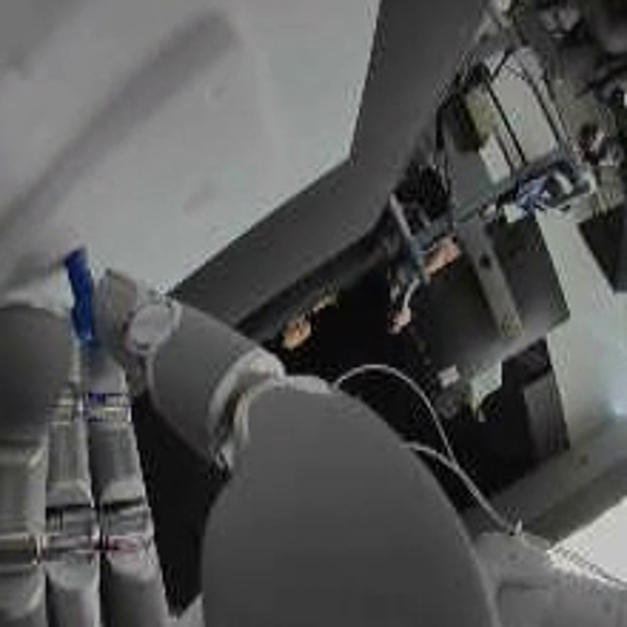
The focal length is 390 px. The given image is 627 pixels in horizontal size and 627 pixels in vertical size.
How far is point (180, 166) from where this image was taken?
124 mm

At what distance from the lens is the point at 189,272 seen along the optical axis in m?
0.236

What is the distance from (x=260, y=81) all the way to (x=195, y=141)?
2.5 cm

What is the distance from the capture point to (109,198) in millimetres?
107

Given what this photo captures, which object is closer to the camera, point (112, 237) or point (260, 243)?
point (112, 237)

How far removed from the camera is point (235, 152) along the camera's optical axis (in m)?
0.144

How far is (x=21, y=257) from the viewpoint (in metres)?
0.093

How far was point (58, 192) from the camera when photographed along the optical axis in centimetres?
8.6

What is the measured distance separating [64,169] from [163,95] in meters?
0.029

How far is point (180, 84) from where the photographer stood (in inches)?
3.62

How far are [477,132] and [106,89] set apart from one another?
1401 mm

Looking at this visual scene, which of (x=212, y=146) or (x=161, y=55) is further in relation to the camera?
(x=212, y=146)

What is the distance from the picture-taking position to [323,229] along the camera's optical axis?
41.5cm

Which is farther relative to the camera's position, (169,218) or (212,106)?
(169,218)

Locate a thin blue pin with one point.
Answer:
[78, 297]

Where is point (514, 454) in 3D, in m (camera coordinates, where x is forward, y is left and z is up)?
(3.059, -1.737, -0.807)

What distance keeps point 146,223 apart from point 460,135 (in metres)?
1.413

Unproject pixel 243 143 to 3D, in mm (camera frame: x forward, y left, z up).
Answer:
(142, 23, 51)
